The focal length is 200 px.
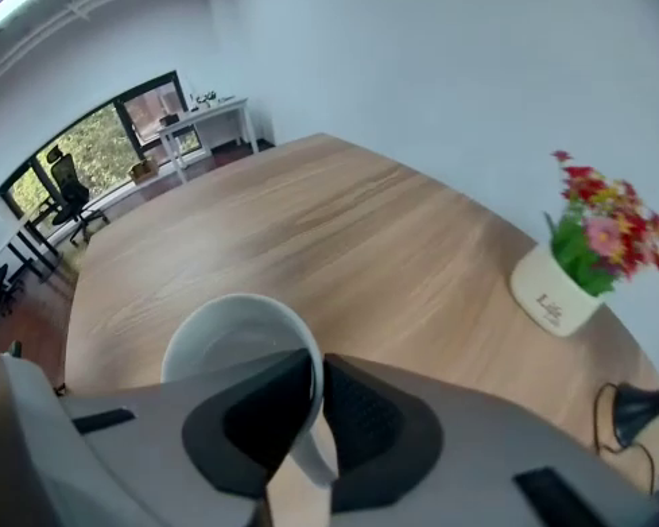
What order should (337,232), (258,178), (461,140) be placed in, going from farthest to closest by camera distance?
(461,140) > (258,178) > (337,232)

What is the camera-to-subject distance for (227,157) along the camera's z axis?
2653 millimetres

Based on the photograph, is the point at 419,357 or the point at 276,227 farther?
the point at 276,227

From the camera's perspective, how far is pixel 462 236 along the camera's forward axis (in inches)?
11.91

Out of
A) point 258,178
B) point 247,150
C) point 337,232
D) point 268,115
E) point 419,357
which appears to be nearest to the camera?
point 419,357

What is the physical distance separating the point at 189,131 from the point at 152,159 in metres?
0.78

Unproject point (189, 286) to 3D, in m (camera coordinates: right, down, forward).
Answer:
(-0.207, 0.037, 0.261)

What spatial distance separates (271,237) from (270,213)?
0.217ft

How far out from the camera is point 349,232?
315 millimetres

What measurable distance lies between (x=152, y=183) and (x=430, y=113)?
380.8cm

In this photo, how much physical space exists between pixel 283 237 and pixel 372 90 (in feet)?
3.46

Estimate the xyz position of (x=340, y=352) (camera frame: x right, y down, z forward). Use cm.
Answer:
(1.2, 9.4, 20.7)

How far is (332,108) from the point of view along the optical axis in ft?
3.78

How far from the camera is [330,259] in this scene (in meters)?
0.28

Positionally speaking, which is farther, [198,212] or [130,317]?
[198,212]

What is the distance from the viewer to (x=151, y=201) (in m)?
0.43

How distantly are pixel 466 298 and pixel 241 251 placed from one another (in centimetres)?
32.7

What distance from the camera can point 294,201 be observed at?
0.37 metres

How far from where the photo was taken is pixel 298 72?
1174 mm

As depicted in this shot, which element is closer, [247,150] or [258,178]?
[258,178]

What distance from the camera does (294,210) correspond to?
0.36 m

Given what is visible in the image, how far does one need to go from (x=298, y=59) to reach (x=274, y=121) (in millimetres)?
931

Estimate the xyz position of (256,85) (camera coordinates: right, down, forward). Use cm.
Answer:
(-81.4, -205.5, 175.5)
